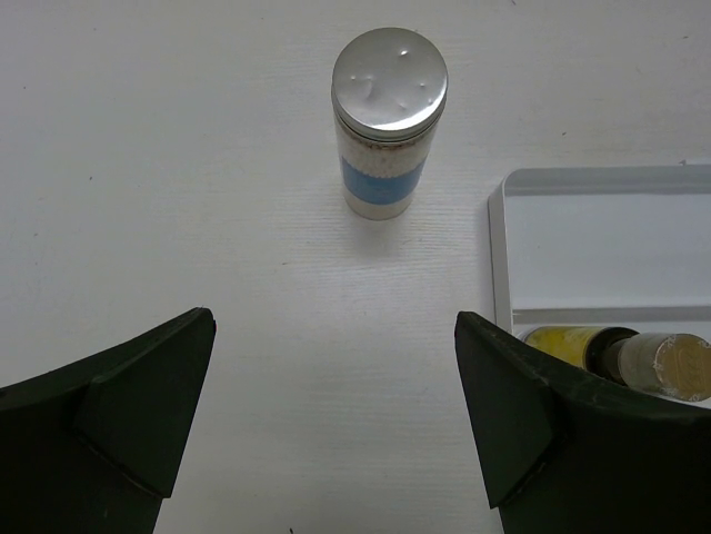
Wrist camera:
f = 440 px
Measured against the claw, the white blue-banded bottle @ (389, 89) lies right.
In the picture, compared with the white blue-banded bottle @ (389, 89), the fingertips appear lower.
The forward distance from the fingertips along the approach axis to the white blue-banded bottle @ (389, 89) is 4.7in.
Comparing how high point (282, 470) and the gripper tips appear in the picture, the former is lower.
